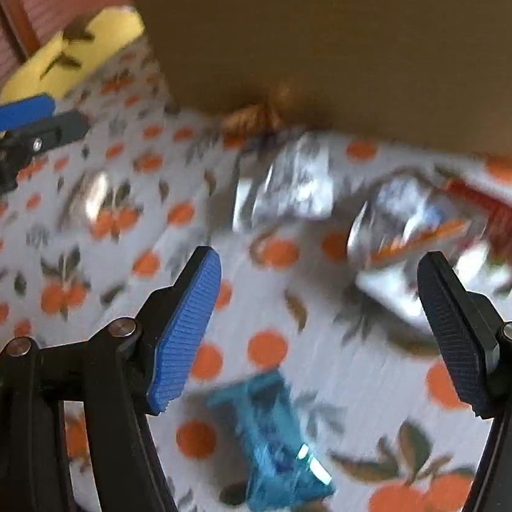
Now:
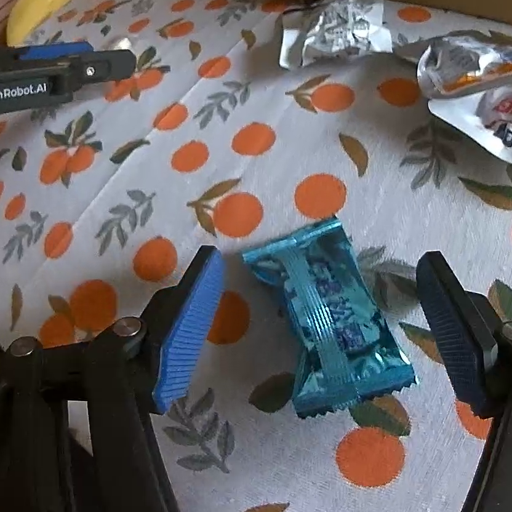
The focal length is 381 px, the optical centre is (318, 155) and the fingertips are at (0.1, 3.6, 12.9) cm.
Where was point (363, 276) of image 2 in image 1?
[298, 416]
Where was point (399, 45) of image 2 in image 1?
[341, 198]
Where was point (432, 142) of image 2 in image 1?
[362, 300]
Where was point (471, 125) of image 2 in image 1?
[394, 292]
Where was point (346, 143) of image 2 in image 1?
[289, 300]
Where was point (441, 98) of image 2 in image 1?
[367, 270]
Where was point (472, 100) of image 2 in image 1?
[396, 267]
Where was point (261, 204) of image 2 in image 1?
[221, 353]
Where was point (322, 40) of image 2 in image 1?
[269, 202]
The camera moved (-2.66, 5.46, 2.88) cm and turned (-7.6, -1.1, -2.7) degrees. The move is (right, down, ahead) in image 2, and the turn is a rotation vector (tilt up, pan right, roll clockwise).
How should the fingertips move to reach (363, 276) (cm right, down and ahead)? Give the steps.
Same point in image 1: (298, 416)
Lens distortion: too large to triangulate
Estimated depth ≈ 12.8 cm
Right of the camera ≈ 1.6 cm
Down from the camera ≈ 4.2 cm
From the fingertips = (right, down, depth) - fingertips = (1.6, 4.2, 12.8) - (0.1, 3.6, 12.9) = (1.5, 0.6, -0.1) cm
Is that point where the fingertips would close? yes
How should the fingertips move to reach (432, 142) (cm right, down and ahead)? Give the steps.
Same point in image 1: (362, 300)
Lens distortion: too large to triangulate
Estimated depth ≈ 16.1 cm
Right of the camera ≈ 5.0 cm
Down from the camera ≈ -0.6 cm
From the fingertips = (right, down, depth) - fingertips = (5.0, -0.6, 16.1) - (0.1, 3.6, 12.9) = (4.9, -4.2, 3.2) cm
Is that point where the fingertips would close? no
